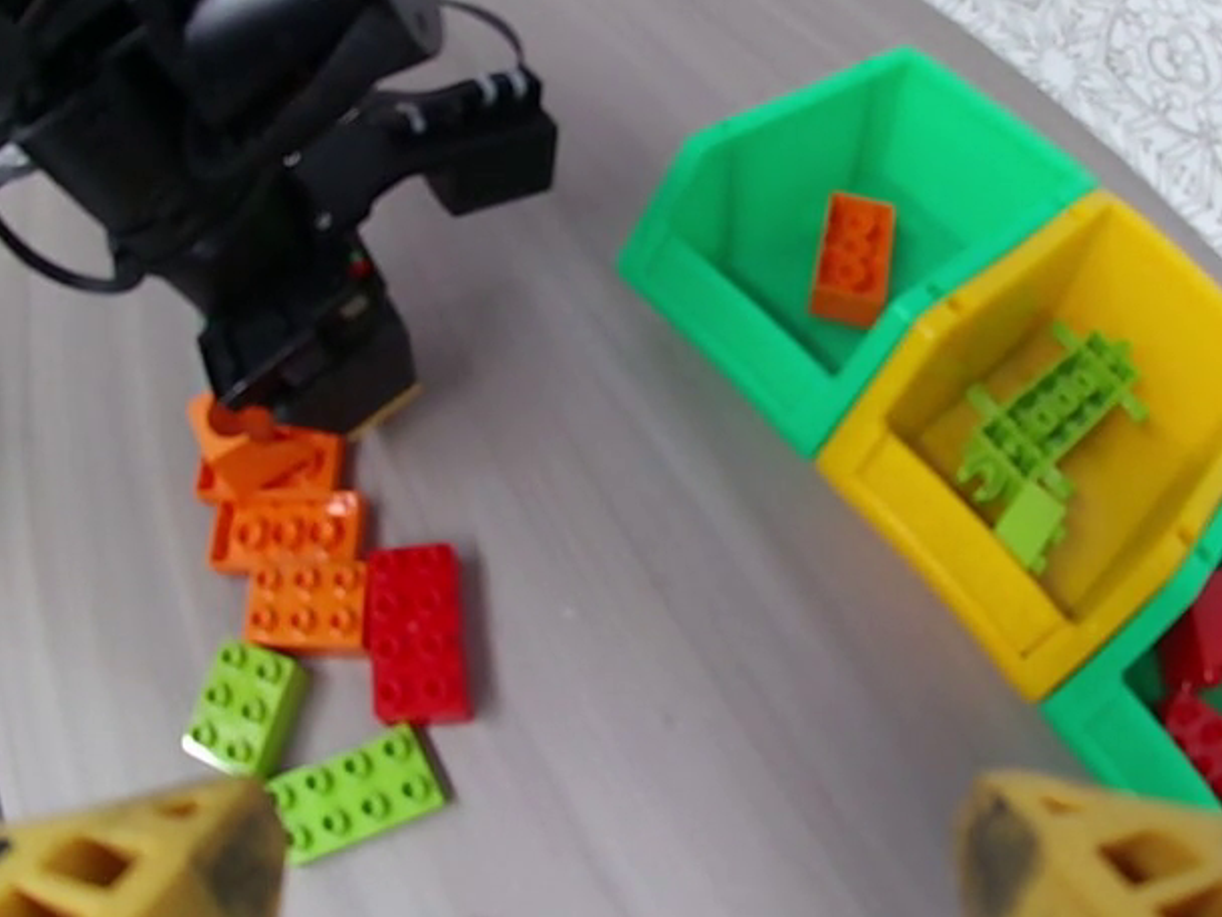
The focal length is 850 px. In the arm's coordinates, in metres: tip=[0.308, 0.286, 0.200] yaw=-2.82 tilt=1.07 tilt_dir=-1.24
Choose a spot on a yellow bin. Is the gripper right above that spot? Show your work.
Yellow bin: pixel (955, 505)
Where the gripper would land: (649, 886)
Error right in the picture ~ 0.106 m
Error up in the picture ~ 0.115 m
Picture right, in the arm's axes = (cos(yaw), sin(yaw)) = (cos(-2.82), sin(-2.82)) = (-0.949, -0.316)
Picture up, in the arm's axes = (-sin(yaw), cos(yaw)) = (0.316, -0.949)
Move = error right * picture right + error up * picture up = 0.106 * (-0.949, -0.316) + 0.115 * (0.316, -0.949) = (-0.064, -0.143) m
Goal = tip + move = (0.308, 0.286) + (-0.064, -0.143) = (0.244, 0.143) m
Length of the move = sqrt((-0.064)**2 + (-0.143)**2) = 0.157 m
Lined up (within 0.02 m)? 0.157 >= 0.02, so no
